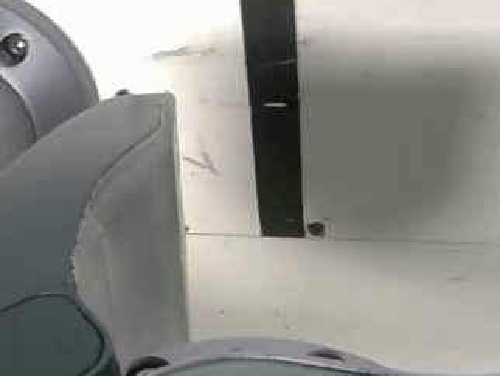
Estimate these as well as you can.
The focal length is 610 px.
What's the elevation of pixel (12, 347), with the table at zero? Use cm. 17.9 cm
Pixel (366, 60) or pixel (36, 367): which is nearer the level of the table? pixel (366, 60)
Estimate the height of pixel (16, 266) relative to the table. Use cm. 16.7 cm
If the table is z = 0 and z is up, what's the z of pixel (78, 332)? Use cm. 17.6 cm
